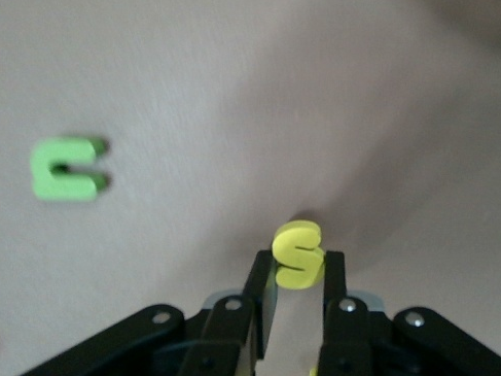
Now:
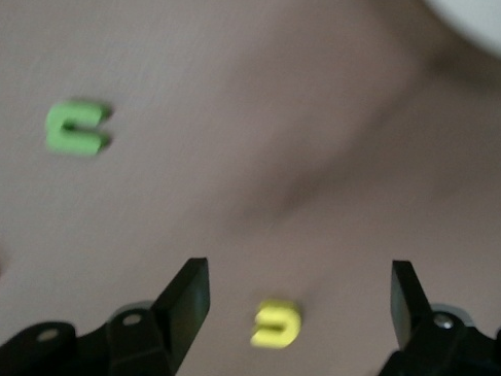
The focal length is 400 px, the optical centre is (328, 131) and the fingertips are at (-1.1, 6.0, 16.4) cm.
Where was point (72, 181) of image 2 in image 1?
[70, 233]
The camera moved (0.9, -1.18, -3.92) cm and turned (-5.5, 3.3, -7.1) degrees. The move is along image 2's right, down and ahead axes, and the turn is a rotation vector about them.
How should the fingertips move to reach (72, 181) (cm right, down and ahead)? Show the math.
Same point in image 1: (70, 233)
Lens distortion: small
Corrected for the turn = (70, 233) rotated by (5.5, -3.3, 7.1) degrees = (32, 162)
Disparity in x = 32 − 72 = -40 px
Pixels from centre = 32 − 328 = -296 px
Depth = (focal length × move right − pixels from centre × move ahead) / disparity = (400 × 0.9 − (-296) × (-3.92)) / (-40) = (360 − 1160.32) / (-40) = -800.32 / (-40) = 20.0 cm
Right of the camera ≈ -13.0 cm
Down from the camera ≈ 2.6 cm
From the fingertips = (right, down, depth) − fingertips = (-13.0, 2.6, 20.0) − (-1.1, 6.0, 16.4) = (-11.9, -3.4, 3.6) cm
Between the fingers? no
